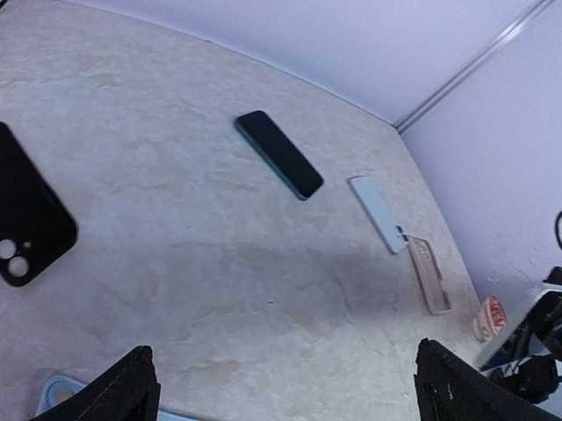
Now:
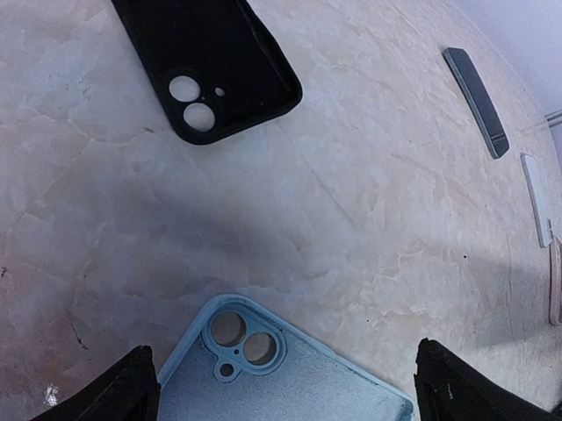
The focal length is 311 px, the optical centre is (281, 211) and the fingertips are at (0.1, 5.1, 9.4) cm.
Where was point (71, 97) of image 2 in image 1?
out of view
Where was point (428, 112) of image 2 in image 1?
[210, 192]
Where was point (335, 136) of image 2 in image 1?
[114, 249]
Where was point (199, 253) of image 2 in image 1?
[37, 354]
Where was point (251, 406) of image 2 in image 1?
out of view
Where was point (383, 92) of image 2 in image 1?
[159, 194]
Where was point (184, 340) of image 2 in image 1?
[39, 408]
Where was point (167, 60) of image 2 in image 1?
out of view
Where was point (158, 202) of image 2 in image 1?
[6, 327]
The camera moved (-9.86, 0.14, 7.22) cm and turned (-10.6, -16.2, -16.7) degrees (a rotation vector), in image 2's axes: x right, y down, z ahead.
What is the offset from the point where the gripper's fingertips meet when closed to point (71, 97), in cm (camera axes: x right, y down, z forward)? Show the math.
Same point in image 1: out of view, so can't triangulate
Depth by eye ≈ 11.6 cm
Right of the camera ≈ -9.9 cm
Down from the camera ≈ -5.3 cm
Offset = (right, down, depth) − fingertips = (-9.9, -5.3, 11.6) − (0.1, 5.1, 9.4) = (-10.0, -10.4, 2.2) cm
Between the fingers? no
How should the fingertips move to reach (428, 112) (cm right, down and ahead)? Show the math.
Same point in image 1: (210, 192)
Lens distortion: too large to triangulate
Depth by eye ≈ 24.8 cm
Right of the camera ≈ 13.1 cm
Down from the camera ≈ -8.8 cm
Offset = (right, down, depth) − fingertips = (13.1, -8.8, 24.8) − (0.1, 5.1, 9.4) = (13.0, -13.9, 15.4) cm
Between the fingers? no
